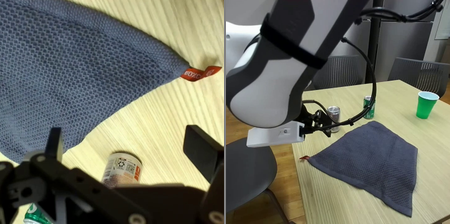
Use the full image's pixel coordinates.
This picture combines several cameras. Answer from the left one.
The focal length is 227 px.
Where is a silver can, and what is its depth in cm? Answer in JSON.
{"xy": [122, 168], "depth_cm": 33.9}
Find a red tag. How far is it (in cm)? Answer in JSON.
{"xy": [201, 73], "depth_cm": 22.9}
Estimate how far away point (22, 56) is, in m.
0.252
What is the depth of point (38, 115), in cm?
31.4
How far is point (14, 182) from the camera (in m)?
0.104
